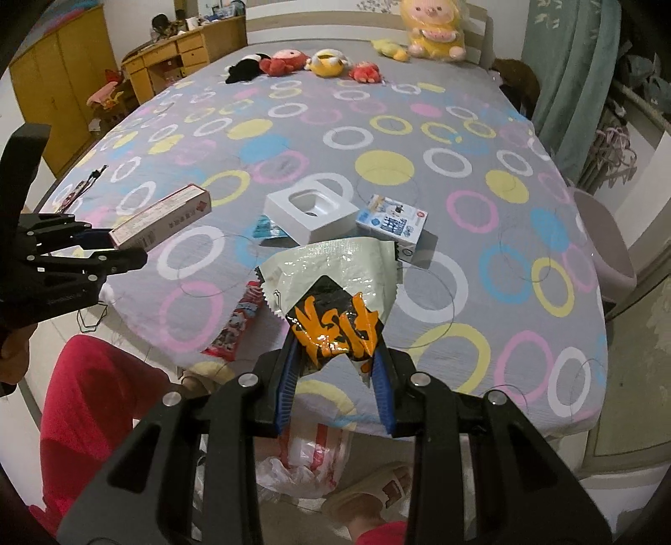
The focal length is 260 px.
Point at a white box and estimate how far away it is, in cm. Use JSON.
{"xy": [385, 218], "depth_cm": 32.2}
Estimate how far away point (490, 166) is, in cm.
45.9
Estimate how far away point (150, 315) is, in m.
0.294
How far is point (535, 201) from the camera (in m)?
0.402
